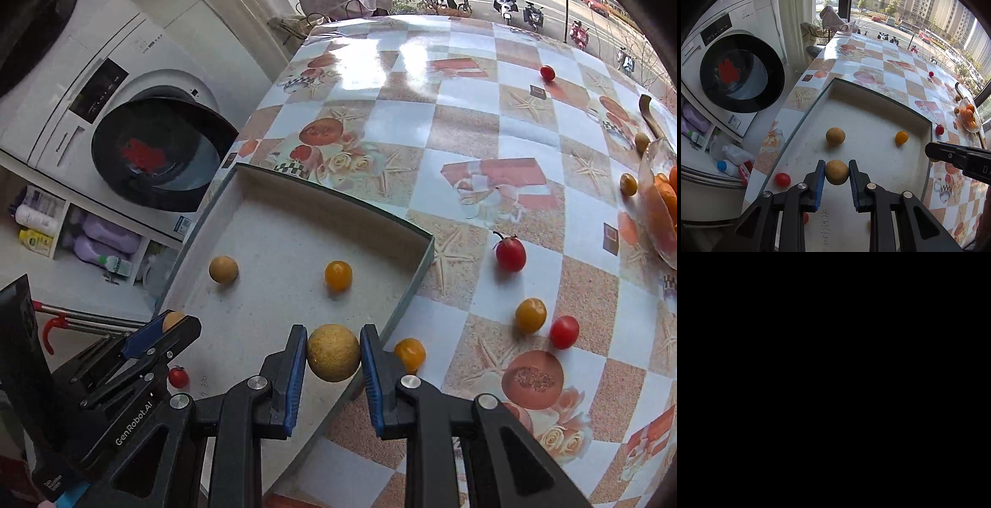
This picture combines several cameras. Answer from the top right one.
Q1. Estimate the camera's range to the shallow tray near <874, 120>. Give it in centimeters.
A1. 20.5 centimeters

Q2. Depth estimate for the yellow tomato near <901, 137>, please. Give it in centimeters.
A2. 17.8 centimeters

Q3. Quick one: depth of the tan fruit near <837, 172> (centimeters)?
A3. 10.6 centimeters

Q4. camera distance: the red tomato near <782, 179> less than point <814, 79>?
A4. yes

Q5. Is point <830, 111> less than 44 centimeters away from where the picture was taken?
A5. yes

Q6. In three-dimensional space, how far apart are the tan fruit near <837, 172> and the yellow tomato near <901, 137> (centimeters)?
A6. 13.2 centimeters

